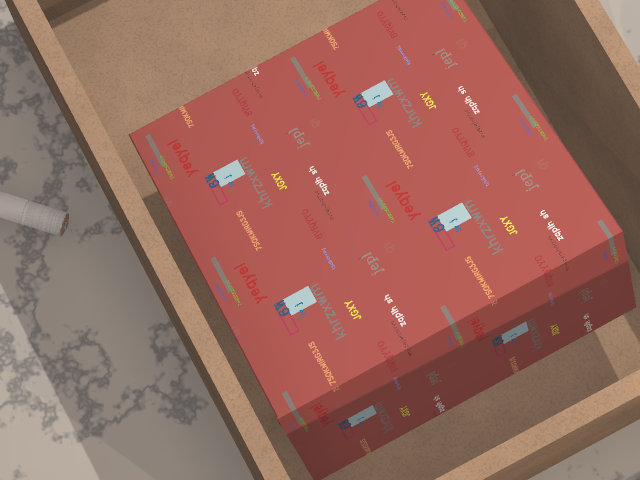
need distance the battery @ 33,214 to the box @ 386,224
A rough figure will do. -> 23 cm.
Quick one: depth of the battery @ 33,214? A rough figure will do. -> 111 cm.
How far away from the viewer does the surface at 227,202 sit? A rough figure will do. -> 102 cm.
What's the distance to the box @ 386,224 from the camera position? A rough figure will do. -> 99 cm.
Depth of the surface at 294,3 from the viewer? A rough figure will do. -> 116 cm.
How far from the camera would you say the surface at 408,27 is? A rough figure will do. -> 105 cm.
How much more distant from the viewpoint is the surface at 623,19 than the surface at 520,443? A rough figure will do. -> 23 cm.
